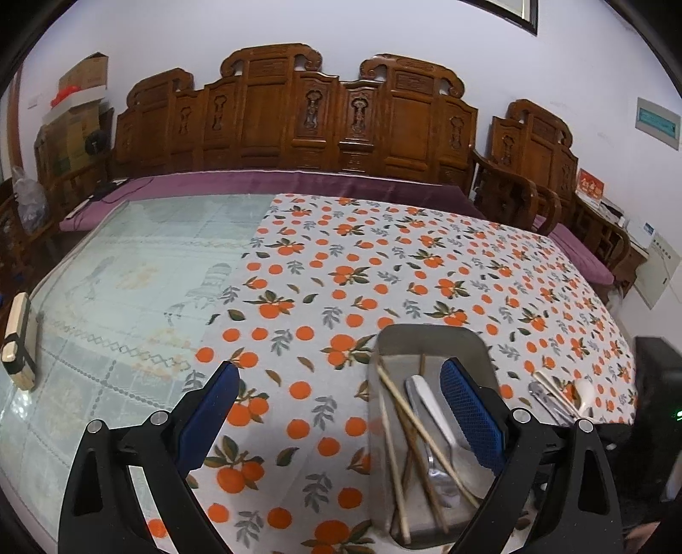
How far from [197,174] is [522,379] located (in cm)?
141.0

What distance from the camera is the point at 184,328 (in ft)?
0.95

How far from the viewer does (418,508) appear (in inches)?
6.37

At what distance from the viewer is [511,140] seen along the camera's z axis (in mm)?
1013

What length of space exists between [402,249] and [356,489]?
0.39 metres

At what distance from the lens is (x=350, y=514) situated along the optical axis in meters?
0.16

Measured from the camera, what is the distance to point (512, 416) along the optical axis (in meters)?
0.07

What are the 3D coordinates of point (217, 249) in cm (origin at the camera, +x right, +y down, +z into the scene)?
(-21.5, -7.0, 41.9)

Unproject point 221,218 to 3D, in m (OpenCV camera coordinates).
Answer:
(-0.255, -0.153, 0.503)

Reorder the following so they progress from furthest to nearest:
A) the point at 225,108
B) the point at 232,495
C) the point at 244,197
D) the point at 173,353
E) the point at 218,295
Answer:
the point at 225,108
the point at 244,197
the point at 218,295
the point at 173,353
the point at 232,495

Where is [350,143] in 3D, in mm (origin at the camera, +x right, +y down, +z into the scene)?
(47, -684, 1087)

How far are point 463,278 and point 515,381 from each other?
20.3 cm

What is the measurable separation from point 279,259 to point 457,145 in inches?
45.32

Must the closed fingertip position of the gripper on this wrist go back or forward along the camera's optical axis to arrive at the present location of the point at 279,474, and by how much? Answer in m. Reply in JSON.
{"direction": "forward", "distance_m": 0.051}

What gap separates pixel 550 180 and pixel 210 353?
69.31 inches

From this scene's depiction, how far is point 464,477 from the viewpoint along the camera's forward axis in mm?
181

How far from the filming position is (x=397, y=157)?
1108mm

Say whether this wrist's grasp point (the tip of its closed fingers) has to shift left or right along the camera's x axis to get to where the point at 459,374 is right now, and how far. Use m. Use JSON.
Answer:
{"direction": "right", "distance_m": 0.050}

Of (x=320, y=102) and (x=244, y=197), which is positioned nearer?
(x=244, y=197)

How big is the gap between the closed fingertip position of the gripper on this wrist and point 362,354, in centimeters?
16.5

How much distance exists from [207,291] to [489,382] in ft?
1.22

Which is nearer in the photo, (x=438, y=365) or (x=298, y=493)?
(x=298, y=493)

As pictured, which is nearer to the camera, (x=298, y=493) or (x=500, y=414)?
(x=500, y=414)

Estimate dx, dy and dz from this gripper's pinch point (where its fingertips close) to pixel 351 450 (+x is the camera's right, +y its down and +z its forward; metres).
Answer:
(0.010, 0.111, 0.076)

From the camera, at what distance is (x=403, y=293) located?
37.2 centimetres

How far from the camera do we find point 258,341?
11.34 inches

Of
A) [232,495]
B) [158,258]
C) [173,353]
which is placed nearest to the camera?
[232,495]
